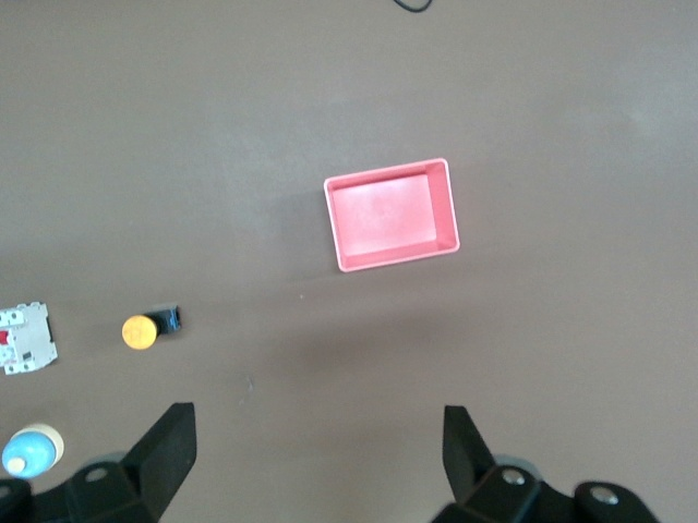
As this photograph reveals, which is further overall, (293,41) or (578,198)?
(578,198)

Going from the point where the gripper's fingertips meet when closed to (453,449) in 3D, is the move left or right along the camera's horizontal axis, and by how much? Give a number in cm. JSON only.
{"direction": "right", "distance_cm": 4.3}

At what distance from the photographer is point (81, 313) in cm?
54.8

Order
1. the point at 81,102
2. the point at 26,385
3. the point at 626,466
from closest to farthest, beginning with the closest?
the point at 81,102, the point at 26,385, the point at 626,466

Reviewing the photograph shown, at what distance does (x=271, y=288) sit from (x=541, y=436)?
44.0 centimetres

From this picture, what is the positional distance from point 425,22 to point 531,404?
1.760 ft

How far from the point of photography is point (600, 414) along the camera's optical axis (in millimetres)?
605

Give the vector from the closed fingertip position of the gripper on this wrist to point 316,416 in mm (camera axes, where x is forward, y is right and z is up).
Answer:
(418, -38, -153)

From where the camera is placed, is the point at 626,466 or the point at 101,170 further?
the point at 626,466

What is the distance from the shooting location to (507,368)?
23.20 inches

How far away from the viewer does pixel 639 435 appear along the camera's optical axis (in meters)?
0.613

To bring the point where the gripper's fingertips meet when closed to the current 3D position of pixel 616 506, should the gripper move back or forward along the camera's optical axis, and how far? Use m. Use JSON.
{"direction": "back", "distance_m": 0.072}

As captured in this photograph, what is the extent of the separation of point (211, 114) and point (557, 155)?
45.4 centimetres

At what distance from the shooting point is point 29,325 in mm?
510

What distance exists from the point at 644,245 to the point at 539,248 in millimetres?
150

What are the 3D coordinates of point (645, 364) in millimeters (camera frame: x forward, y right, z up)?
(600, 421, -146)

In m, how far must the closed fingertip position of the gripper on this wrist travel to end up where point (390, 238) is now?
0.410

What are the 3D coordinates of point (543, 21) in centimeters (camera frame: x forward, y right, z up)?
(53.7, 24.6, 31.1)

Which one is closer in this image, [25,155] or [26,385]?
[25,155]

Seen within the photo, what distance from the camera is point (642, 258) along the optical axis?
582mm

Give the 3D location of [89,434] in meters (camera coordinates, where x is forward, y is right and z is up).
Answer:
(0.568, -0.356, -0.233)

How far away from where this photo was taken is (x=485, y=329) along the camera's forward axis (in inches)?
22.87

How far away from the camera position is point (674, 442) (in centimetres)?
61.7

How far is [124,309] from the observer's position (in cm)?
55.1

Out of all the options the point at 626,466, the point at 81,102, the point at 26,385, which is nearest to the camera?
the point at 81,102

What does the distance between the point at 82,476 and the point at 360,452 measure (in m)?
0.539

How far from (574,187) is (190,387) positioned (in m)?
0.584
